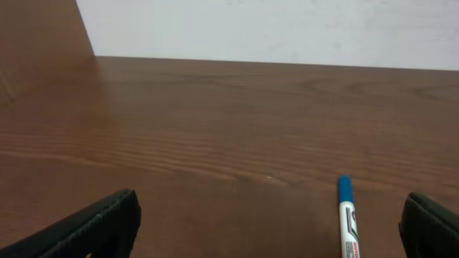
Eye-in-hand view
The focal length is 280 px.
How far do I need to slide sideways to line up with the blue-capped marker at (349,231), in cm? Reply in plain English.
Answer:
Seen from the wrist camera, the blue-capped marker at (349,231) is offset from the fingertips by 7.3 centimetres right.
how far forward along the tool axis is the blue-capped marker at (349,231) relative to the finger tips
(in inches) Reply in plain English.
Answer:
Looking down the gripper's axis, the fingertips are behind the blue-capped marker at (349,231) by 4.1 inches.
